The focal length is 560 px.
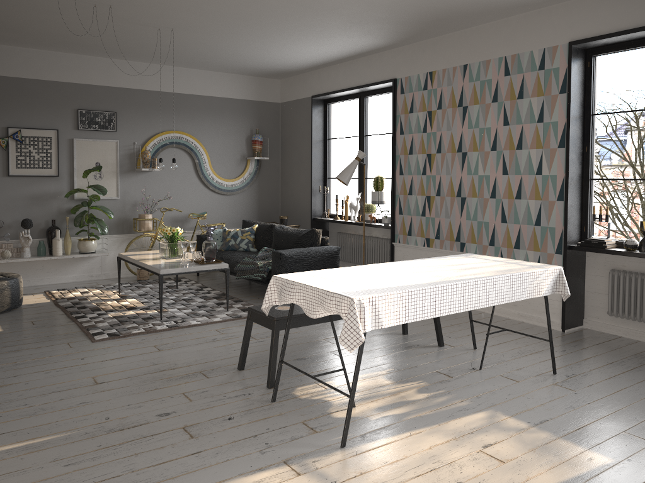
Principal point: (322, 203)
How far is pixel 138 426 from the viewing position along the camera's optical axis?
310 centimetres

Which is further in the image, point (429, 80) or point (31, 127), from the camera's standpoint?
point (31, 127)

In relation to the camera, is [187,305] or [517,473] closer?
[517,473]

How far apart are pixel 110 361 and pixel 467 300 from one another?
106 inches

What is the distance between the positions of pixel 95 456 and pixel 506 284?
2.53m

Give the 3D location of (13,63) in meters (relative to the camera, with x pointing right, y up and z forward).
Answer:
(-3.82, 1.74, 6.89)

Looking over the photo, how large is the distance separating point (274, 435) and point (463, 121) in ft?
13.5

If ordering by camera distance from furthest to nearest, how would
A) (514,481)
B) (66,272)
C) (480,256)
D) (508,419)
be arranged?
(66,272)
(480,256)
(508,419)
(514,481)

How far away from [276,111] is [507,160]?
4495mm

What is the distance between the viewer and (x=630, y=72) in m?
34.5

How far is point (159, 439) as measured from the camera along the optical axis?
294 cm

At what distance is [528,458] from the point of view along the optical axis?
2.77 meters

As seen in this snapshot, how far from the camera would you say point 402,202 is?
682cm

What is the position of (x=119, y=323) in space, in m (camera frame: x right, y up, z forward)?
(-1.89, -1.12, 5.19)

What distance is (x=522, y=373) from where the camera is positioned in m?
3.98

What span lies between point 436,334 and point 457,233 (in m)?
1.77

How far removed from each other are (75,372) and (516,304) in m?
4.00

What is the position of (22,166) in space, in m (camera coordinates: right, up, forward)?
(-3.76, 0.47, 6.97)

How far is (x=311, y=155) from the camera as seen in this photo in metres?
8.35

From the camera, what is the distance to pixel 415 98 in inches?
260

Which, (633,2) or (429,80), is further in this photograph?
(429,80)

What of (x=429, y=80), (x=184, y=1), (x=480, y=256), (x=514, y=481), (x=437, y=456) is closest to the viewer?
(x=514, y=481)

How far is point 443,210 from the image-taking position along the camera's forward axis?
6288 mm
